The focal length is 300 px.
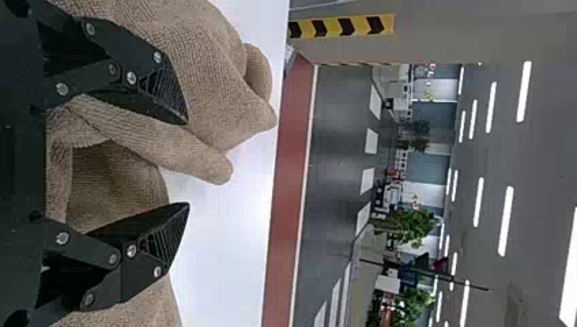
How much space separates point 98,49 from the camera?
12.7 centimetres

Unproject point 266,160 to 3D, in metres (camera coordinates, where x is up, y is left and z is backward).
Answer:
(0.003, 0.041, -0.448)

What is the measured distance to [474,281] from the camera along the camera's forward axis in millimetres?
6853

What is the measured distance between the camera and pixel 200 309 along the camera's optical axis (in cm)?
34.0

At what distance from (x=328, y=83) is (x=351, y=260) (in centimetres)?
416.9

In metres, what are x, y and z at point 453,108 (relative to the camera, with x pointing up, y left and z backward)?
(2.149, -6.413, -11.715)

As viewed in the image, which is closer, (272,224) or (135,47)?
(135,47)

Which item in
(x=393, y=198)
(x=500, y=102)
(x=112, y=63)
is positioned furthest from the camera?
(x=393, y=198)

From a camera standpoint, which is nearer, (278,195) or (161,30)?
(161,30)

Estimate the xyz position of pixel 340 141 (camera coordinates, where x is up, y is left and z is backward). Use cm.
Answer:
(31.2, -70.3, -435.1)

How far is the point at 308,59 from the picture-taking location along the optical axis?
2656 millimetres

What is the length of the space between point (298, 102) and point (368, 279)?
756.7 centimetres

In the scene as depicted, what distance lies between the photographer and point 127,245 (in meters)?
0.144

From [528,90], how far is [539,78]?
421mm

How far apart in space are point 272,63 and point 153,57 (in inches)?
11.73

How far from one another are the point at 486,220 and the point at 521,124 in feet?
8.097

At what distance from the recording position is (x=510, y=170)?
17.634ft

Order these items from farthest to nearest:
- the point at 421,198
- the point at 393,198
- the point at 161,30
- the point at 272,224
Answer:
the point at 421,198 > the point at 393,198 > the point at 272,224 > the point at 161,30

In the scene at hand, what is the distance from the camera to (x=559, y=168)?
363.0 centimetres

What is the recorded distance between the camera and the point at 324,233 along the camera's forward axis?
4.079m

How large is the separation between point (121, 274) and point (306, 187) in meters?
3.072

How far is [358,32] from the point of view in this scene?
6.387ft

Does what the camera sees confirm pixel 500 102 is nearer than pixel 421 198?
Yes
